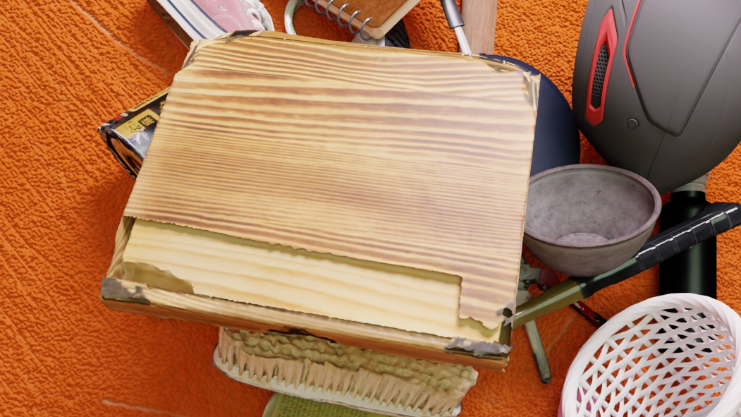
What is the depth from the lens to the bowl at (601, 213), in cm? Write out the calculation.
Edge pixels: (525, 217), (658, 217)
Real size across the view ~ 13.6 cm
Size in pixels = 658 - 525 = 133 px
Focal length ~ 650 px
Depth = focal length * real size / size in pixels = 650 * 13.6 / 133 = 66.5 cm
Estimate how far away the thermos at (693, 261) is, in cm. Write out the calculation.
Edge pixels: (702, 176), (702, 295)
Real size across the view ~ 13.9 cm
Size in pixels = 295 - 176 = 119 px
Depth = focal length * real size / size in pixels = 650 * 13.9 / 119 = 75.9 cm
